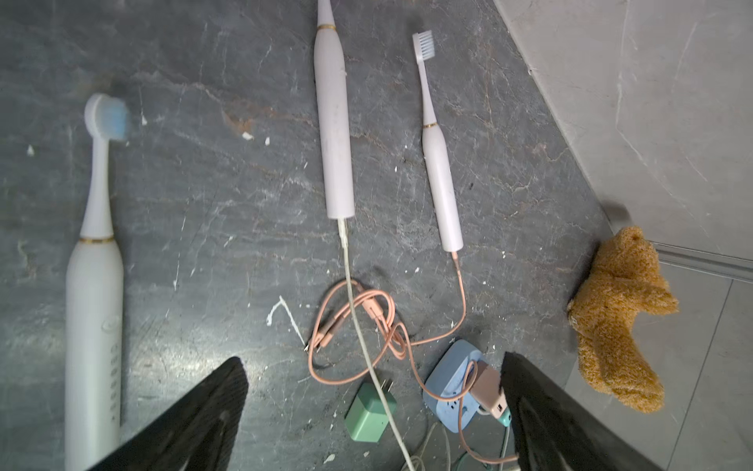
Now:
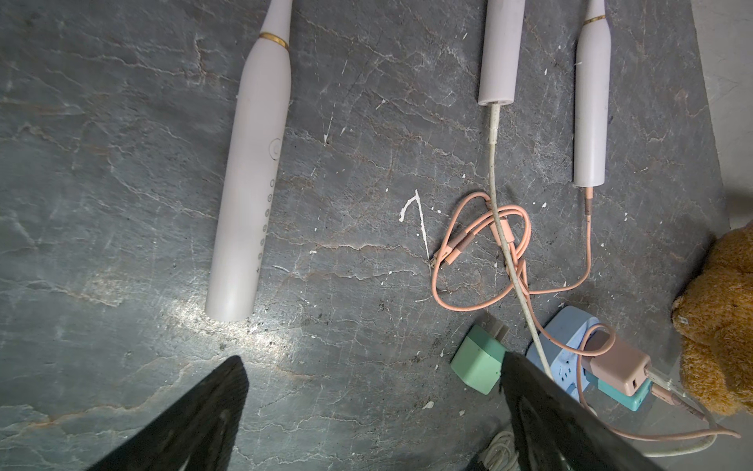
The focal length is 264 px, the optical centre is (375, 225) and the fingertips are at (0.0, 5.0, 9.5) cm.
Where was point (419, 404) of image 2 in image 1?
[319, 460]
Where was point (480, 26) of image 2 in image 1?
[319, 154]
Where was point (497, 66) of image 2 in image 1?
[334, 193]
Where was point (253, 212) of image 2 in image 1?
[95, 381]
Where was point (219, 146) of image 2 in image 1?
[59, 322]
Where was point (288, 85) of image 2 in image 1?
[118, 270]
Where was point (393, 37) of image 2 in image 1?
[230, 186]
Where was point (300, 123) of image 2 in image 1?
[145, 279]
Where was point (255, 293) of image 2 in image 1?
[119, 428]
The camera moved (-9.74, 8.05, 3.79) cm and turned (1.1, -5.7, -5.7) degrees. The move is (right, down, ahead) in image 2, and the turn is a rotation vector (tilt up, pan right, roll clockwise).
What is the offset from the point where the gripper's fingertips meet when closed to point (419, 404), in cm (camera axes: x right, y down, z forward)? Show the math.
Same point in image 1: (319, 460)
Lens distortion: small
Corrected for the turn = (319, 460) rotated by (-1.1, 5.7, 5.7) degrees = (322, 459)
Disparity in x = 322 − 419 = -97 px
Pixels from centre = 322 − 375 = -53 px
Depth = (focal length × move right − pixels from centre × move ahead) / disparity = (264 × (-9.74) − (-53) × 3.79) / (-97) = (-2571.36 − (-200.87)) / (-97) = -2370.49 / (-97) = 24.4 cm
Right of the camera ≈ 4.0 cm
Down from the camera ≈ 15.5 cm
Offset = (right, down, depth) − fingertips = (4.0, 15.5, 24.4) − (0.0, 5.0, 9.5) = (4.0, 10.5, 14.9) cm
Between the fingers? no
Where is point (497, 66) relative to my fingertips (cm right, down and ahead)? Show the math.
Same point in image 1: (334, 193)
Lens distortion: small
Corrected for the turn = (334, 193) rotated by (-1.1, 5.7, 5.7) degrees = (364, 196)
Disparity in x = 364 − 497 = -133 px
Pixels from centre = 364 − 375 = -11 px
Depth = (focal length × move right − pixels from centre × move ahead) / disparity = (264 × (-9.74) − (-11) × 3.79) / (-133) = (-2571.36 − (-41.69)) / (-133) = -2529.67 / (-133) = 19.0 cm
Right of the camera ≈ 8.8 cm
Down from the camera ≈ -10.7 cm
Offset = (right, down, depth) − fingertips = (8.8, -10.7, 19.0) − (0.0, 5.0, 9.5) = (8.8, -15.7, 9.5) cm
Between the fingers? no
